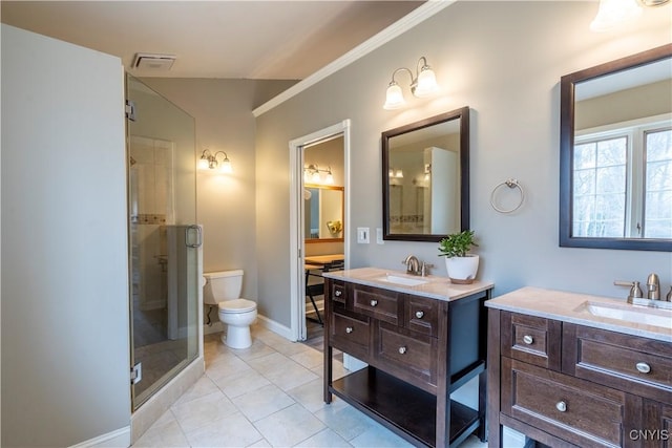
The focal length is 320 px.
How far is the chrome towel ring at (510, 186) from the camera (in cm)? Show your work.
Endpoints: (507, 180), (507, 213)
Real size ≈ 18.2 cm
Size in pixels = 213 − 180 = 33 px
Distance from the camera = focal length × real size ÷ size in pixels = 320 × 18.2 ÷ 33 = 176.5 cm
